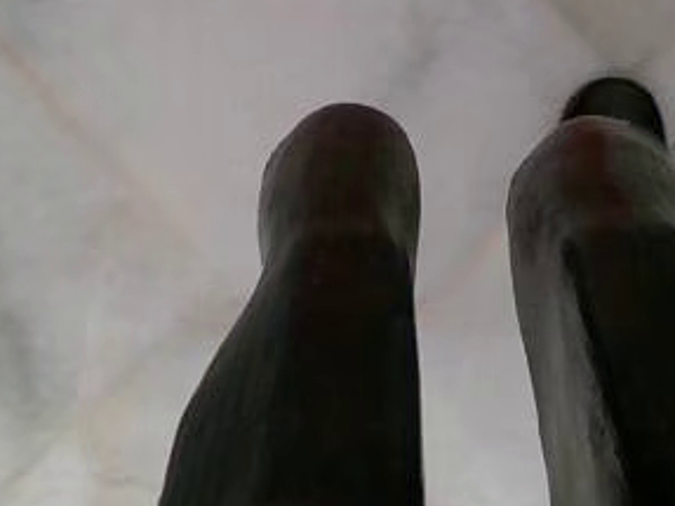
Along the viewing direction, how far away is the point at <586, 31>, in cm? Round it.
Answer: 61 cm
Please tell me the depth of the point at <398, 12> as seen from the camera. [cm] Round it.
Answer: 63 cm
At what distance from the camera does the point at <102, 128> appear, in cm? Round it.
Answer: 67 cm
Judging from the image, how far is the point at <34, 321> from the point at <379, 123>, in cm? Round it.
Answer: 64 cm
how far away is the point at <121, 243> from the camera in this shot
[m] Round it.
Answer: 0.68 m
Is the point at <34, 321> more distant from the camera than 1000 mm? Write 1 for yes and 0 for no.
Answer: 0
